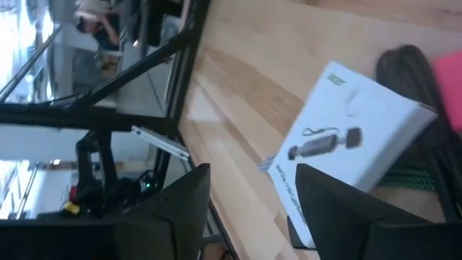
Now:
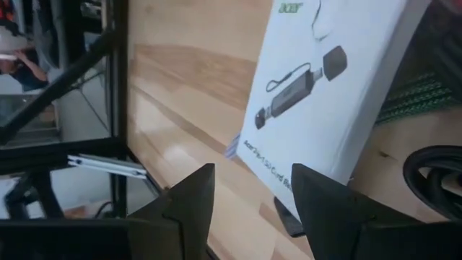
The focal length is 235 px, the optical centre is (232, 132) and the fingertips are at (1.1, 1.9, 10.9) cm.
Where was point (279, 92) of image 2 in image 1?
[311, 139]
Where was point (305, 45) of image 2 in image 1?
[338, 114]
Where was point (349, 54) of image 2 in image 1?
[364, 137]
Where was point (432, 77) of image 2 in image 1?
[425, 167]
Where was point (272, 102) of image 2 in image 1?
[304, 144]
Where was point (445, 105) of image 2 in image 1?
[429, 189]
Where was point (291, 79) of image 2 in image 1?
[322, 135]
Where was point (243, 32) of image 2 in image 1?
[299, 73]
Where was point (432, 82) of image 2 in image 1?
[423, 171]
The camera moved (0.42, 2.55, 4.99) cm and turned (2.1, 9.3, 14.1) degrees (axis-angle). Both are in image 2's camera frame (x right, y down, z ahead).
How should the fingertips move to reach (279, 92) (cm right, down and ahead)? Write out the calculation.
Match in image 1: (311, 139)
Lens distortion: small
Without the rotation = (311, 139) rotated by (-2.1, -9.3, -14.1) degrees = (271, 133)
Shift in y = 133 - 92 = 41 px
Pixels from centre = 133 - 132 = 1 px
Depth = (focal length * move down - pixels from centre * move ahead) / shift = (235 * 2.55 - 1 * 4.99) / 41 = (599.25 - 4.99) / 41 = 594.26 / 41 = 14.5 cm
Right of the camera = (x - centre x) * depth / focal length = (279 - 232) * 14.5 / 235 = 2.9 cm
Down from the camera = (y - centre y) * depth / focal length = (92 - 132) * 14.5 / 235 = -2.5 cm
From the fingertips = (right, down, depth) - fingertips = (2.9, -2.5, 14.5) - (1.1, 1.9, 10.9) = (1.8, -4.4, 3.6) cm
Is that point where the fingertips would close? no
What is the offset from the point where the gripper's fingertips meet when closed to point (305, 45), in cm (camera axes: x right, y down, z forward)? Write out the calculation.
Match in image 1: (338, 114)
Lens distortion: small
Without the rotation = (338, 114) rotated by (-2.1, -9.3, -14.1) degrees = (289, 104)
Shift in y = 104 - 45 = 59 px
Pixels from centre = 104 - 132 = -28 px
Depth = (focal length * move down - pixels from centre * move ahead) / shift = (235 * 2.55 - (-28) * 4.99) / 59 = (599.25 - (-139.72)) / 59 = 738.97 / 59 = 12.5 cm
Right of the camera = (x - centre x) * depth / focal length = (305 - 232) * 12.5 / 235 = 3.9 cm
Down from the camera = (y - centre y) * depth / focal length = (45 - 132) * 12.5 / 235 = -4.6 cm
From the fingertips = (right, down, depth) - fingertips = (3.9, -4.6, 12.5) - (1.1, 1.9, 10.9) = (2.8, -6.5, 1.6) cm
Is that point where the fingertips would close? no
